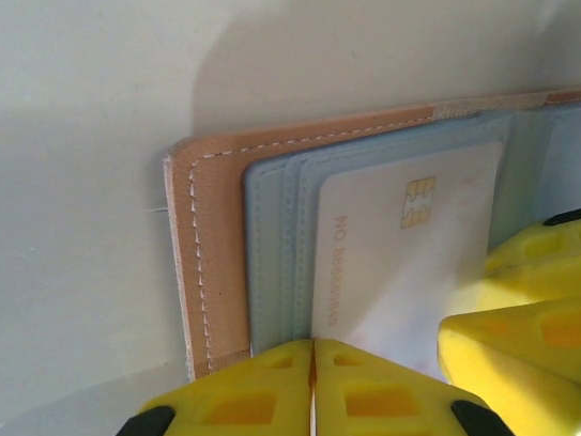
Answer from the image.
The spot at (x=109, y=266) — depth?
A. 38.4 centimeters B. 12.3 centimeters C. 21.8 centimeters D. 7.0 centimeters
D
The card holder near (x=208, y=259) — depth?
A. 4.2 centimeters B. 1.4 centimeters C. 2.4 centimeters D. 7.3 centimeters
D
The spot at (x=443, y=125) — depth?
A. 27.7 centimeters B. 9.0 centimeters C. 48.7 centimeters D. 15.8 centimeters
B
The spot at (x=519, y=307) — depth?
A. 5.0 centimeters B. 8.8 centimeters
B
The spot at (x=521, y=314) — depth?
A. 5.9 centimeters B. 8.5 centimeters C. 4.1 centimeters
B
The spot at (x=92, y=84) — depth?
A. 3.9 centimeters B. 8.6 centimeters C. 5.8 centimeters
C
